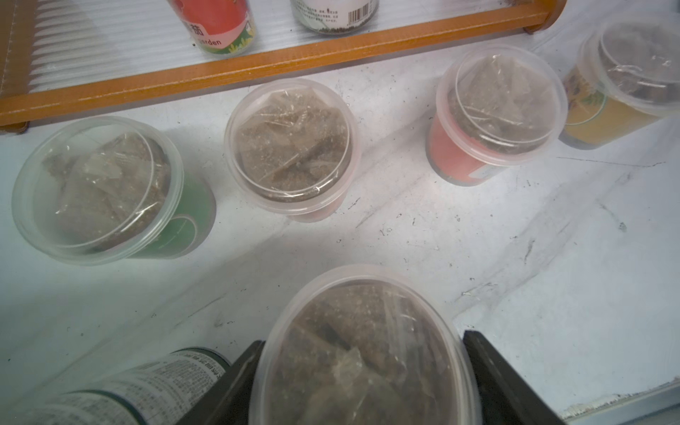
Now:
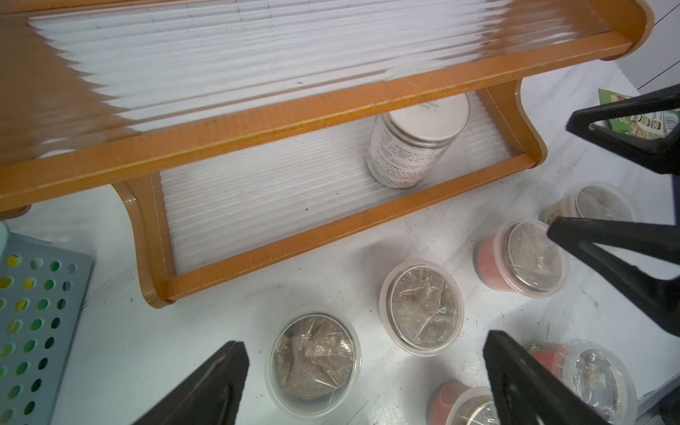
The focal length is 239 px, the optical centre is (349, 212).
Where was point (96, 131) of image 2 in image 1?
out of view
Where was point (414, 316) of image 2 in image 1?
[272, 151]
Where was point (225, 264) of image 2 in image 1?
[66, 90]
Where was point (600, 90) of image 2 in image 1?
out of view
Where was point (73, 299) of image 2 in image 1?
out of view
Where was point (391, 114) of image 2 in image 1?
out of view
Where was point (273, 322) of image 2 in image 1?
hidden
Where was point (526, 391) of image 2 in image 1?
on the gripper
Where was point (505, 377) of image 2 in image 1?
on the gripper
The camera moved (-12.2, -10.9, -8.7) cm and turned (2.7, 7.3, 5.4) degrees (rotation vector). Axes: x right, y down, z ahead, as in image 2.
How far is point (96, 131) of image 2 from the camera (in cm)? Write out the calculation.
Same point in image 1: out of view, so can't triangulate
Depth by eye ≈ 12.8 cm
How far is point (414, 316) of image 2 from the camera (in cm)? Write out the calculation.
Same point in image 1: (272, 151)
Lens distortion: small, but non-square pixels can throw off triangulation
Depth by eye ≈ 21.6 cm
